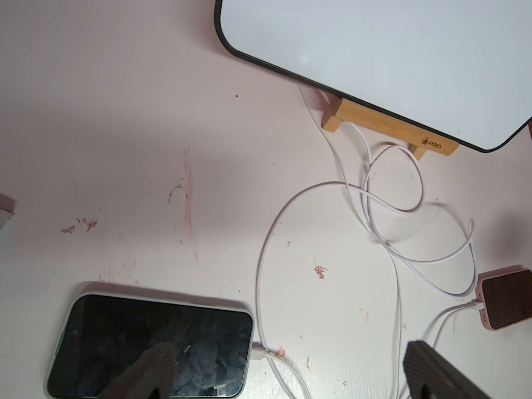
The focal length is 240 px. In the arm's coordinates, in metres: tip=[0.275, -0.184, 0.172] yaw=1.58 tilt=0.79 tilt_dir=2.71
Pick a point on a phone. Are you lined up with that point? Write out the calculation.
Phone: at (115, 326)
Going straight down, the gripper lands at: (227, 308)
Offset right in the picture ≈ -0.088 m
Offset up in the picture ≈ -0.009 m
Picture right, in the arm's axes = (cos(yaw), sin(yaw)) = (cos(1.58), sin(1.58)) = (-0.009, 1.000)
Picture up, in the arm's axes = (-sin(yaw), cos(yaw)) = (-1.000, -0.009)
Move = offset right × picture right + offset up × picture up = -0.088 × (-0.009, 1.000) + (-0.009) × (-1.000, -0.009) = (0.010, -0.088) m
Target = tip + move = (0.275, -0.184) + (0.010, -0.088) = (0.285, -0.272) m
Distance to move = √(0.010² + (-0.088)²) = 0.089 m
Lined up (within 0.02 m)? 0.089 ≥ 0.02, so no
